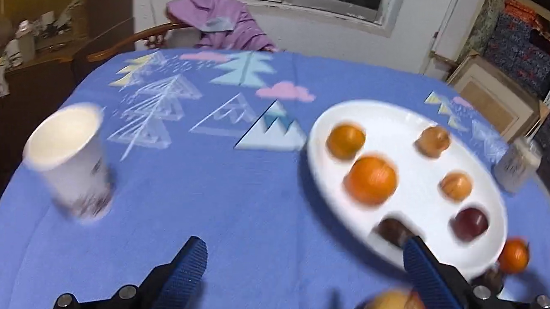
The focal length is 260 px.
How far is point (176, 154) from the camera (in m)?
0.24
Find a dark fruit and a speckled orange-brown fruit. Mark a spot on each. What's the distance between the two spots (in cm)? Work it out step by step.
Dark fruit: pixel (470, 223), depth ≈ 21.1 cm
Speckled orange-brown fruit: pixel (371, 180), depth ≈ 21.6 cm
Difference across the image ≈ 11.6 cm
Depth difference = 21.6 - 21.1 = 0.5 cm
Straight-line distance = sqrt(difference across the image^2 + depth difference^2) = sqrt(11.6^2 + 0.5^2) = 11.6 cm
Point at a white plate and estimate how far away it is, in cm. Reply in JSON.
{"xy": [392, 128], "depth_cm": 33.5}
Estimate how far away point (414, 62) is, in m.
1.34
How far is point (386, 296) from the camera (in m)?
0.15
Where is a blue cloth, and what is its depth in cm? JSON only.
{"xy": [286, 274], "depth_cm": 18.2}
